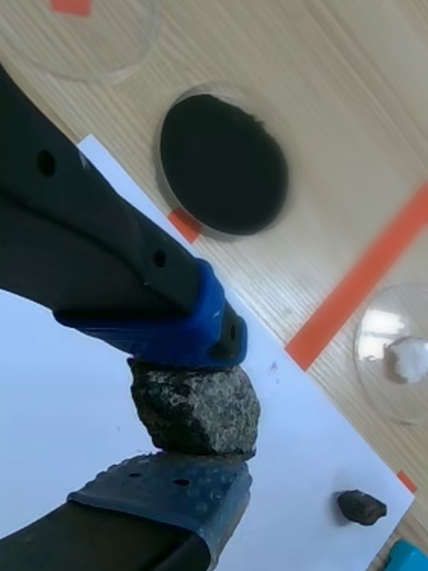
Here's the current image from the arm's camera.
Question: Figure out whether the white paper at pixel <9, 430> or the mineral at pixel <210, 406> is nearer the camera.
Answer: The mineral

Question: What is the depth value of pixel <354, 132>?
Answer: 0.396 meters

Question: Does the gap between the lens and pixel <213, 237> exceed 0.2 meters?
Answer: Yes

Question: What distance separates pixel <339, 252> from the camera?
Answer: 0.377 meters

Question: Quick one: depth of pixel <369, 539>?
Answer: 0.354 meters

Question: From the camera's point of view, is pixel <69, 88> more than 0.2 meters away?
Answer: Yes

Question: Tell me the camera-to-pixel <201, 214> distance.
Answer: 0.336 meters

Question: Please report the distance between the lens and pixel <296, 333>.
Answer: 0.356 meters

